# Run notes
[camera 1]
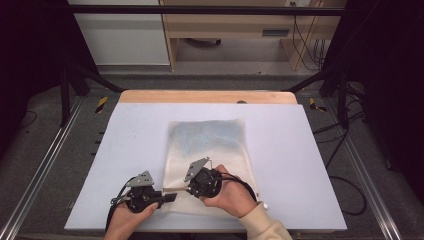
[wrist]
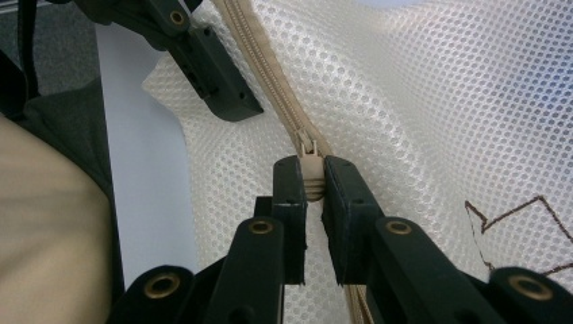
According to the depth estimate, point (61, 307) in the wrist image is 18 cm from the camera.
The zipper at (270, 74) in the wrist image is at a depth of 10 cm.
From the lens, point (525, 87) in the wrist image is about 16 cm away.
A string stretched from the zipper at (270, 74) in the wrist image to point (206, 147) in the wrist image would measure 7 cm.
